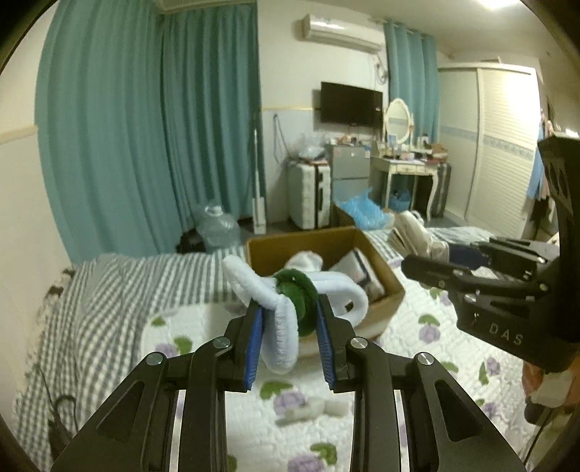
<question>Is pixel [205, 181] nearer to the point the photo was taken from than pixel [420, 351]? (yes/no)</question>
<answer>no</answer>
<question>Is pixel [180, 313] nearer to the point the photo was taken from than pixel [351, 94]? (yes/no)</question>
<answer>yes</answer>
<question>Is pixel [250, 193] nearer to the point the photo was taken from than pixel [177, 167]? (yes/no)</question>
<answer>no</answer>
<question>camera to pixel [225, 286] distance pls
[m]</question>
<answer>0.44</answer>
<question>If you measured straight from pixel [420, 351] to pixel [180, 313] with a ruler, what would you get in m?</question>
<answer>0.43</answer>
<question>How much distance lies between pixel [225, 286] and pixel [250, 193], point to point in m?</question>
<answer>1.86</answer>
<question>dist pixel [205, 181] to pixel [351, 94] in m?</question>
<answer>1.70</answer>
